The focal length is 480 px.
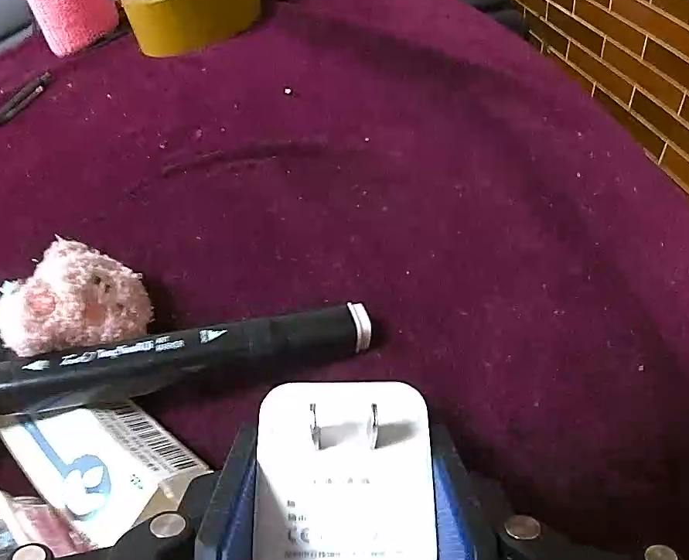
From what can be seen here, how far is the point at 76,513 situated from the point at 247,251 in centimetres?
11.3

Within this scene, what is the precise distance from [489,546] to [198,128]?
0.24 meters

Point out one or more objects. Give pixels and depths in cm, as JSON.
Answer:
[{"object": "white charger", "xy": [345, 490], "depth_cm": 10.0}]

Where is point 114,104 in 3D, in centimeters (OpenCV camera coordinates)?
(-15.6, -12.2, 28.1)

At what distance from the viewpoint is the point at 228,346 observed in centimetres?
13.2

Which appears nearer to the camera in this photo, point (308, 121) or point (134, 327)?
point (134, 327)

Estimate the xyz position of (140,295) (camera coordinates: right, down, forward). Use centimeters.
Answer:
(-7.0, 0.4, 15.2)

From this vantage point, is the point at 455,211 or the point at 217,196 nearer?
the point at 455,211

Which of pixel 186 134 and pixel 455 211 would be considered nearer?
pixel 455 211

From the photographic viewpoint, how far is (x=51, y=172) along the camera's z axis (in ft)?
0.79

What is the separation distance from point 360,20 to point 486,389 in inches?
10.61

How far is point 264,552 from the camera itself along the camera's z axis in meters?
0.09

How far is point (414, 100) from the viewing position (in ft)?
0.76

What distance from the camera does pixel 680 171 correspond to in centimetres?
64.4

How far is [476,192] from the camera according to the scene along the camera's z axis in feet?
0.60

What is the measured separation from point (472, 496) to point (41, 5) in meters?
0.50

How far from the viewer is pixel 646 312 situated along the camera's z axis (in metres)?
0.14

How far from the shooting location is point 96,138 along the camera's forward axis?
10.06 inches
